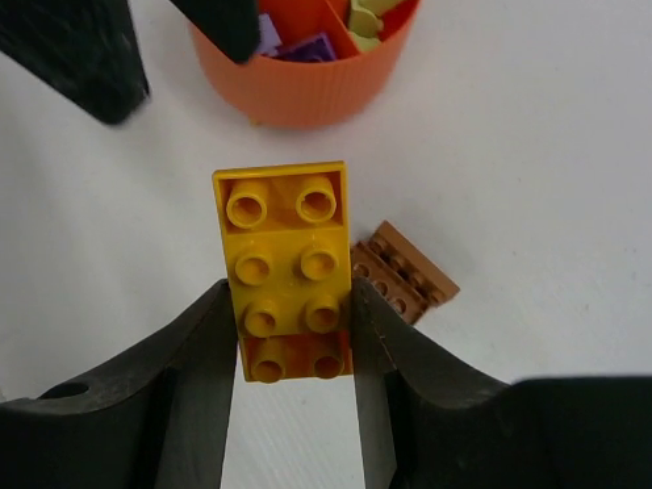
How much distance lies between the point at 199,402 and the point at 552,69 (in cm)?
41.0

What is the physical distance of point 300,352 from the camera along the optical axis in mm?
143

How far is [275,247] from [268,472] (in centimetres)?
22.5

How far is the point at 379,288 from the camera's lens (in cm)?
34.0

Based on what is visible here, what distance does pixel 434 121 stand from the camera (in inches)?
15.18

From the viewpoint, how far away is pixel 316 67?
0.917 ft

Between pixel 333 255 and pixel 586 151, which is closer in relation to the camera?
pixel 333 255

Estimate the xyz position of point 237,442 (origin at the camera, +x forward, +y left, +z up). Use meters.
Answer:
(0.312, 0.053, -0.117)

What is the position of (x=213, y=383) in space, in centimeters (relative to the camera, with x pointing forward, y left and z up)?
(11.0, 2.4, -2.9)

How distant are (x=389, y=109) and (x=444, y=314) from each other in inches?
6.09

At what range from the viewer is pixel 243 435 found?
313mm

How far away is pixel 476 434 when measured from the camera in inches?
1.75

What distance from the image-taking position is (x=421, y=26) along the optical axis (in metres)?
0.409

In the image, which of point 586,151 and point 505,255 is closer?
point 505,255

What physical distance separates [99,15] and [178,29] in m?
0.315

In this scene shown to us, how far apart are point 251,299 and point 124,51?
0.216ft

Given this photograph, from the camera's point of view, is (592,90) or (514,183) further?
(592,90)

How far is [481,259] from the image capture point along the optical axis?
0.359 metres

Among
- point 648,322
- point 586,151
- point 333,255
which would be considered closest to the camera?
point 333,255

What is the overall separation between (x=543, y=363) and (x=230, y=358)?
0.274 metres

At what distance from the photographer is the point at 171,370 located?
84mm

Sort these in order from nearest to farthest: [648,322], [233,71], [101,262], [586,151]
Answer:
[233,71]
[101,262]
[648,322]
[586,151]

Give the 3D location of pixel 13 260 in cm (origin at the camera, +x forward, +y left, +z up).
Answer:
(32.8, 20.1, -1.1)
